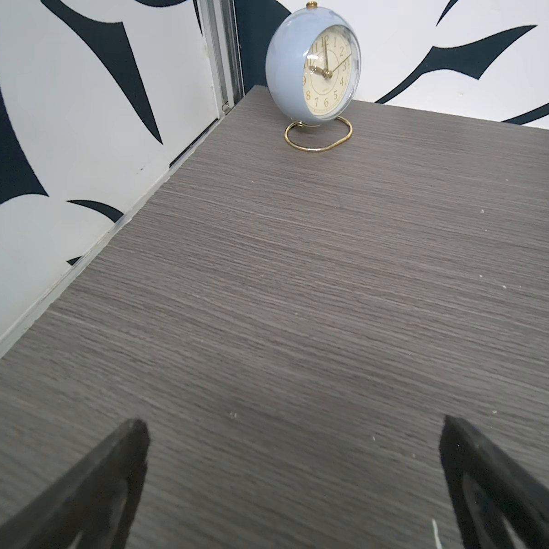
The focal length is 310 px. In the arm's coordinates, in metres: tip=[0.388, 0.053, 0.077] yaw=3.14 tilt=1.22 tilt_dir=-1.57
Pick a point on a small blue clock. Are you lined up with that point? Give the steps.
Small blue clock: at (312, 60)
Going straight down, the gripper lands at: (289, 483)
Error right in the image ≈ 0.022 m
Error up in the image ≈ 0.269 m
Image right, in the arm's axes = (cos(yaw), sin(yaw)) = (cos(3.14), sin(3.14)) = (-1.000, 0.002)
Image up, in the arm's axes = (-sin(yaw), cos(yaw)) = (-0.002, -1.000)
Move = error right · image right + error up · image up = 0.022 · (-1.000, 0.002) + 0.269 · (-0.002, -1.000) = (-0.023, -0.269) m
New position = tip + move = (0.388, 0.053) + (-0.023, -0.269) = (0.365, -0.216) m
Distance to move = √((-0.023)² + (-0.269)²) = 0.270 m
Lined up (within 0.02 m)? 0.270 ≥ 0.02, so no
